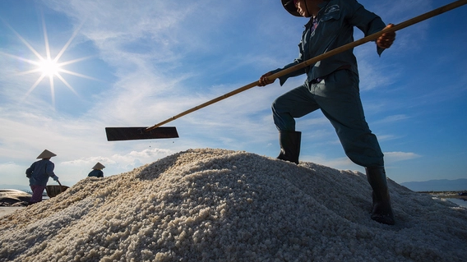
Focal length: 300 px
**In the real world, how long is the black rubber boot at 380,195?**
About 0.33 m.

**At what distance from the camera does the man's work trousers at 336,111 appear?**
About 1.81 m.

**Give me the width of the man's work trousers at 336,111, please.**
About 0.50 m.

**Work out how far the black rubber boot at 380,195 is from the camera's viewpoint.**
About 1.75 m.

